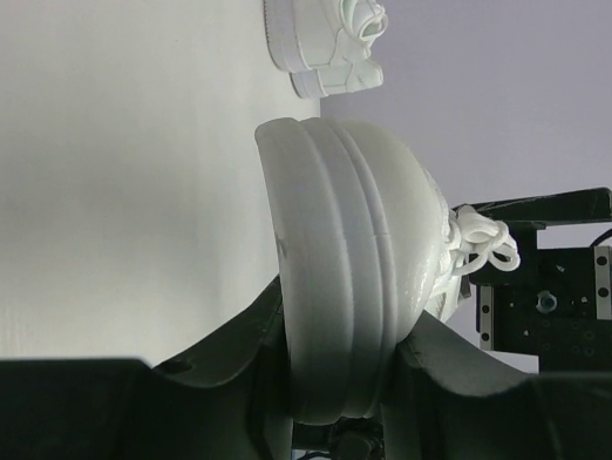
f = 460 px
Operator: Pixel 161,150 is less than 0.1 m from camera, true?
Robot: No.
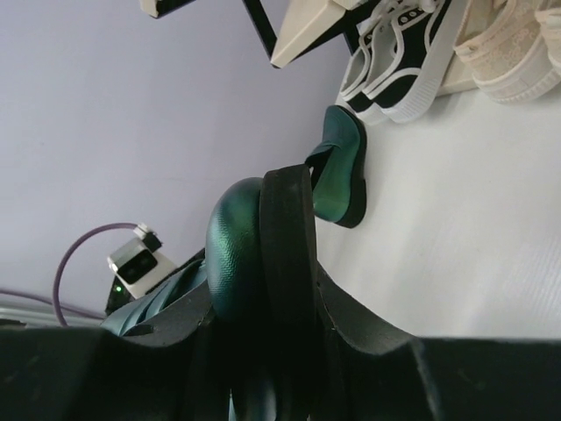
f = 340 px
Operator: Pixel 337,176 is less than 0.3 m from camera, true?
Robot: No.
